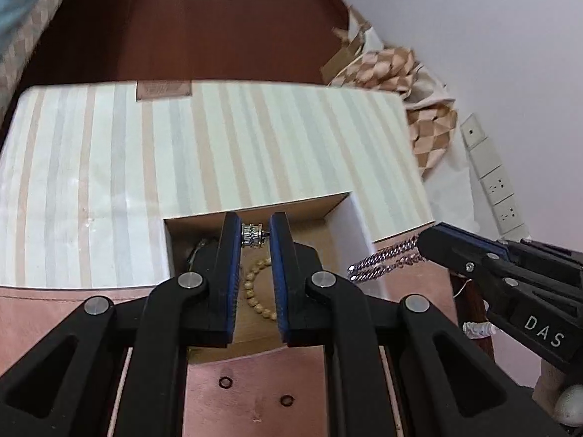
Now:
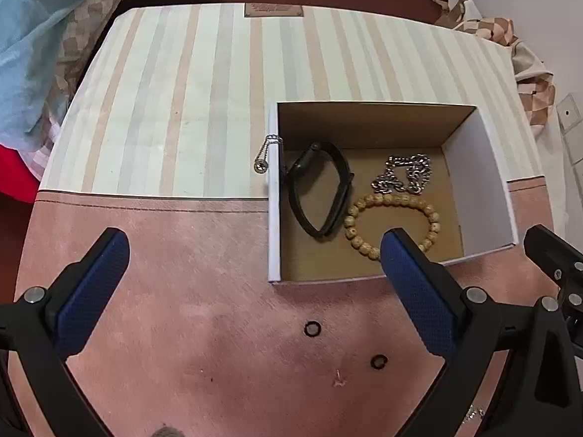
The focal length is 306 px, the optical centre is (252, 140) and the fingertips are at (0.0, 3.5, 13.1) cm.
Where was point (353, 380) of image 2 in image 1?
[268, 417]
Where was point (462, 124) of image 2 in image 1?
[339, 205]
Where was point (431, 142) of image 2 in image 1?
[314, 216]
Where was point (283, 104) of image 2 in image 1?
[168, 219]
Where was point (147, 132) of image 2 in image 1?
[61, 229]
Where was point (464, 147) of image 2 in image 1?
[342, 221]
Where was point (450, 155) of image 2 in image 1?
[331, 226]
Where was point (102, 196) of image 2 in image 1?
[35, 290]
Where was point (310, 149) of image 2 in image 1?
[200, 245]
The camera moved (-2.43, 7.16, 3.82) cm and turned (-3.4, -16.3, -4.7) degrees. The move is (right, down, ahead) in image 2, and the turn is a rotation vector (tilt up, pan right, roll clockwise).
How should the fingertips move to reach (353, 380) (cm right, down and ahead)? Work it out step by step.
In image 1: (268, 417)
Lens distortion: too large to triangulate
Estimated depth: about 17.2 cm
Right of the camera: about 7.8 cm
Down from the camera: about 18.6 cm
Offset = (right, down, depth) - fingertips = (7.8, 18.6, 17.2) - (0.0, 3.5, 13.1) = (7.8, 15.1, 4.1) cm
Would closing now pinch that exact spot? no
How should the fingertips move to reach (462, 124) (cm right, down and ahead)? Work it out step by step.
In image 1: (339, 205)
Lens distortion: too large to triangulate
Estimated depth: about 22.2 cm
Right of the camera: about 18.4 cm
Down from the camera: about -1.4 cm
Offset = (right, down, depth) - fingertips = (18.4, -1.4, 22.2) - (0.0, 3.5, 13.1) = (18.4, -4.9, 9.1) cm
Would closing now pinch that exact spot? no
